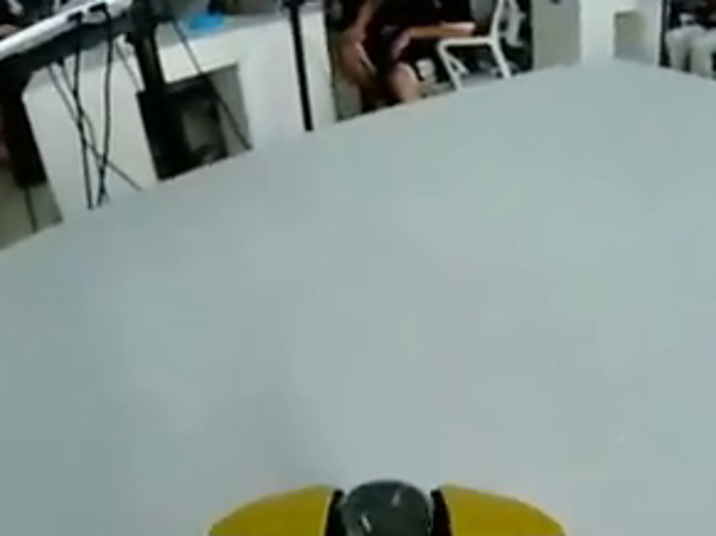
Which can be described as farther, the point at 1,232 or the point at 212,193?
the point at 1,232

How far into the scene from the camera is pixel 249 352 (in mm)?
239

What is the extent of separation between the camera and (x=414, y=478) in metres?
0.172

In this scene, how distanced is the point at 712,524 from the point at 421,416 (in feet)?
0.390

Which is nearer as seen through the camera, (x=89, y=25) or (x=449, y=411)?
(x=449, y=411)

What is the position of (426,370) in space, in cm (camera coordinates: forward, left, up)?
(21.9, -2.9, -4.4)

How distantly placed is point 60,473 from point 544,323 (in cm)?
22.7

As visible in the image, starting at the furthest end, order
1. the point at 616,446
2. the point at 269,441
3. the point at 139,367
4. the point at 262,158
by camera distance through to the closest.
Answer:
the point at 262,158
the point at 139,367
the point at 269,441
the point at 616,446

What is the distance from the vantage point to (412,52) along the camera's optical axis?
201.7 centimetres

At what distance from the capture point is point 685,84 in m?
0.611

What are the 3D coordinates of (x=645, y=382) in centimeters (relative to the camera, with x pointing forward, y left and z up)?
(19.2, -12.1, -4.8)

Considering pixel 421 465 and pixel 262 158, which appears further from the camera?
pixel 262 158

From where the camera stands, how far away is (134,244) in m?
0.351

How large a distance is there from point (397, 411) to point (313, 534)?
0.113 meters

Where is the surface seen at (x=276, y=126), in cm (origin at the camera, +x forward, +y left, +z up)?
(197.8, 31.8, 55.4)

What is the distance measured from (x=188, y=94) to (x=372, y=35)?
846mm

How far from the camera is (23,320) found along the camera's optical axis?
0.281m

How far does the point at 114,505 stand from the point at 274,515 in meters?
0.112

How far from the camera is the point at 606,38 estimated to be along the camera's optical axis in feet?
9.406

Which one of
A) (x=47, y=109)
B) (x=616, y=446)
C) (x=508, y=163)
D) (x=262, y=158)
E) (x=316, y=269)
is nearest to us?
(x=616, y=446)

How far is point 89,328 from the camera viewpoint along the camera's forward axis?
26.8cm

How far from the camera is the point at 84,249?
13.89 inches

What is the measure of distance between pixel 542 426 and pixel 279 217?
0.767ft
